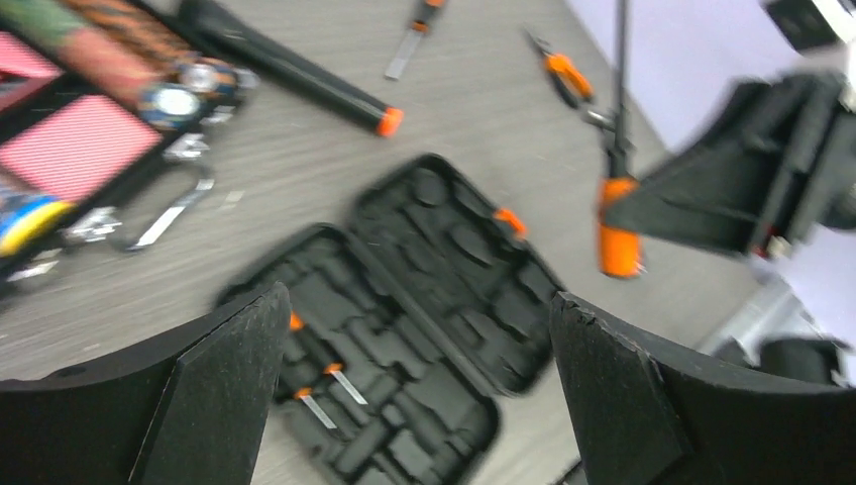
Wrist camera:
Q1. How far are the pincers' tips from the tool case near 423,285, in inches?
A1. About 10.9 inches.

